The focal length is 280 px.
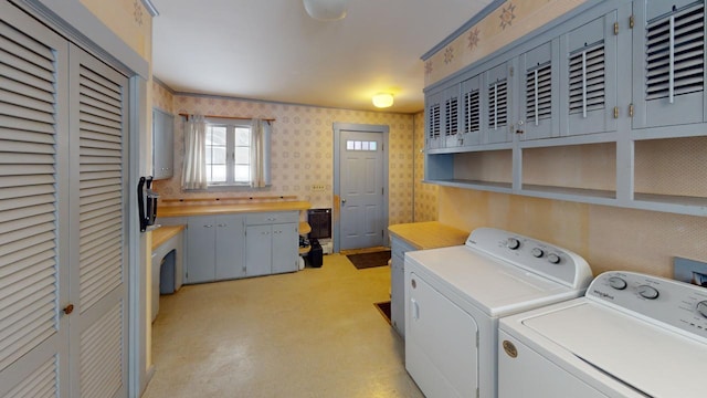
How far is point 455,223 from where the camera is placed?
2.68m

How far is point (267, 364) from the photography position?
7.07 ft

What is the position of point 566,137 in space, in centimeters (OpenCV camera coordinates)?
(105, -30, 140)

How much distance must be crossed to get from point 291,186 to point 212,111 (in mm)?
1577

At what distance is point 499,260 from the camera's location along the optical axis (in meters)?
1.76

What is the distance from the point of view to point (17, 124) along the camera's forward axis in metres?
0.96

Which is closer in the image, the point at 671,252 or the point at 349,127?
the point at 671,252

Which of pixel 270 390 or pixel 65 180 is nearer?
pixel 65 180

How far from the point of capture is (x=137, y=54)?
5.54 ft

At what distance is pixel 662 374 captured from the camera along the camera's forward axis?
839 mm

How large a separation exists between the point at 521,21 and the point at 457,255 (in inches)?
59.7

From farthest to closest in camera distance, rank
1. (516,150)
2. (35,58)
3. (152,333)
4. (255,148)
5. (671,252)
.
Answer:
(255,148)
(152,333)
(516,150)
(671,252)
(35,58)

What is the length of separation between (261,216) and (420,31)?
2.83m

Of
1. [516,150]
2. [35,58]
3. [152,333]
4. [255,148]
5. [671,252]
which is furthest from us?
[255,148]

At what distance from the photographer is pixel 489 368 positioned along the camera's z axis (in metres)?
1.22

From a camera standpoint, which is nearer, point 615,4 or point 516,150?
point 615,4

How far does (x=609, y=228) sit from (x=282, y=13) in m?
2.42

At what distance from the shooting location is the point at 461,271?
1.62 meters

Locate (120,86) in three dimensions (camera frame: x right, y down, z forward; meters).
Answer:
(-1.31, -0.63, 1.60)

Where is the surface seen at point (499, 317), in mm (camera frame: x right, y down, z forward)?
(626, 508, 1213)

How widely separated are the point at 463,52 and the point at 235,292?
3424mm

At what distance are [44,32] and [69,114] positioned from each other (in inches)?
11.9

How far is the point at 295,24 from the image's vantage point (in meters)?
2.18
